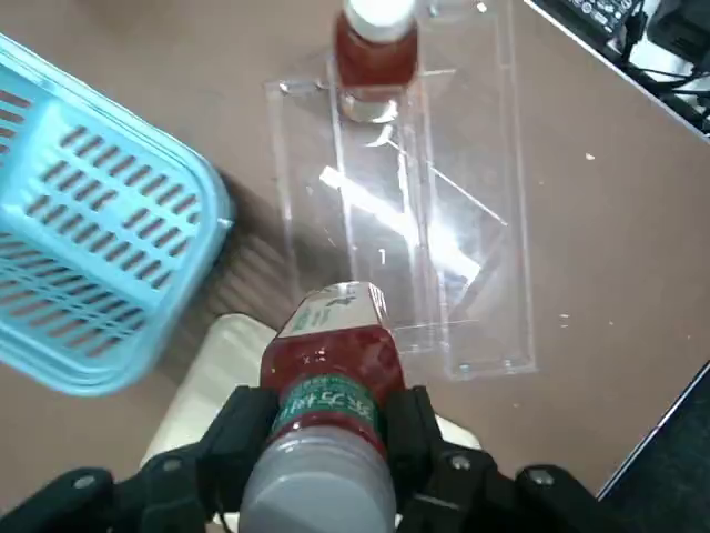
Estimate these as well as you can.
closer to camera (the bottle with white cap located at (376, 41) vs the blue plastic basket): The bottle with white cap.
